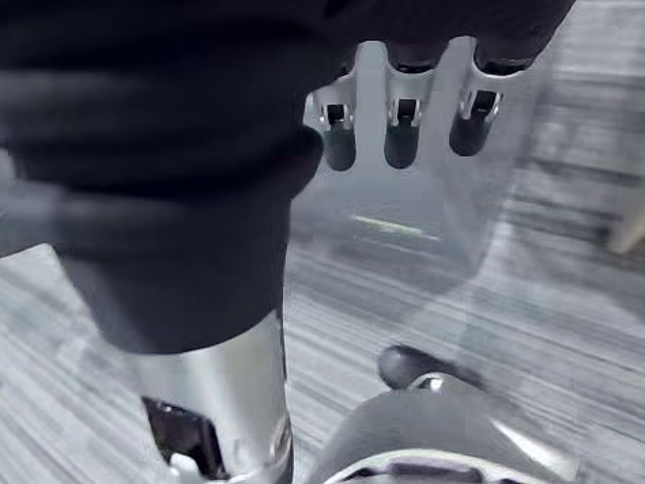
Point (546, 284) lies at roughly 21.5 inches from the camera.
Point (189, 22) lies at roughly 1.8 inches from the camera.
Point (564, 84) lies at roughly 24.0 inches from the camera.
